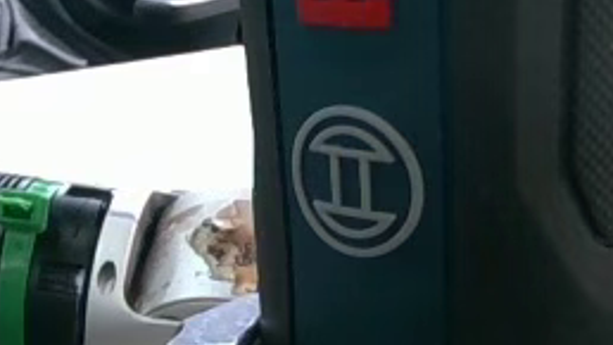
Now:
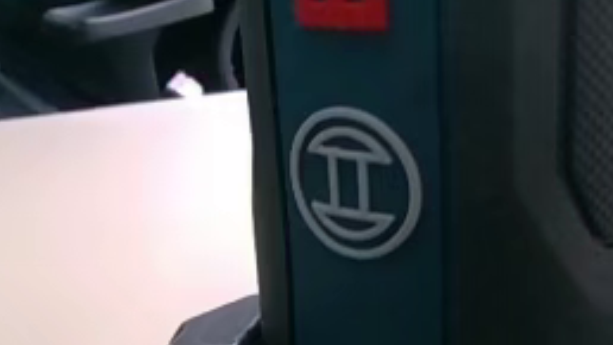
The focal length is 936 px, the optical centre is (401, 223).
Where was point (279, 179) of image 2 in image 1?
on the gripper
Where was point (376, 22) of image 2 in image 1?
on the gripper
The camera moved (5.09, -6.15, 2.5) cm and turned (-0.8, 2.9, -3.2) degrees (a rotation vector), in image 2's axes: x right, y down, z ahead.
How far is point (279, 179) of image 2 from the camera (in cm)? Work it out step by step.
In image 1: it moves with the camera, so can't triangulate
Depth by eye ~ 7.2 cm
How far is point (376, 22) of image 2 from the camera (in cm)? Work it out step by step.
In image 1: it moves with the camera, so can't triangulate
Depth by eye ~ 6.4 cm
